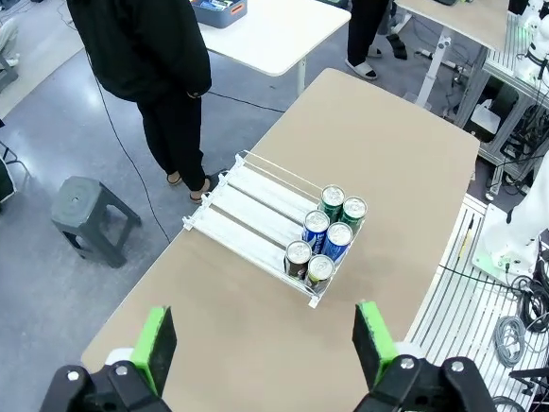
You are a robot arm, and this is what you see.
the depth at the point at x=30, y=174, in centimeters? 204
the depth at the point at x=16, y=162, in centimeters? 210
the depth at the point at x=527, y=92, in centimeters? 137
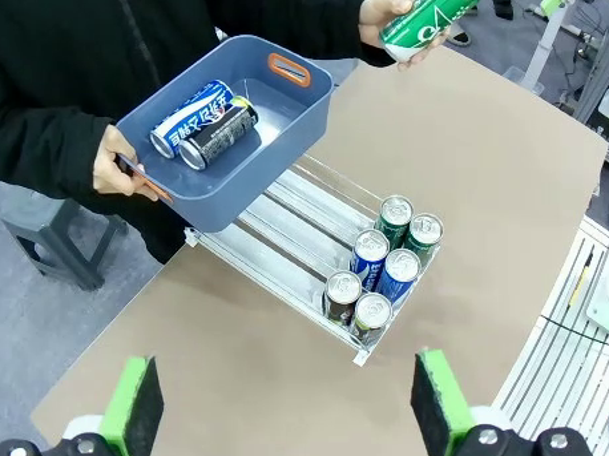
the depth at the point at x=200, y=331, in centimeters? 77
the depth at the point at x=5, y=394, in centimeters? 152
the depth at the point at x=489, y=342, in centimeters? 76
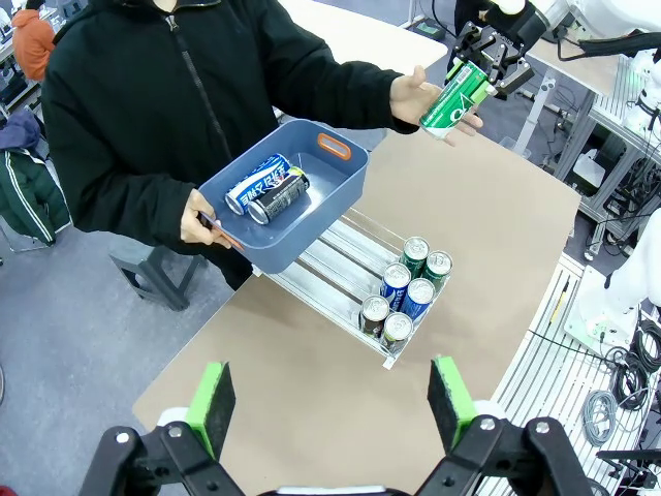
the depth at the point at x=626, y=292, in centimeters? 71
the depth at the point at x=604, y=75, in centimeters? 131
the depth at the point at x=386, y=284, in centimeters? 69
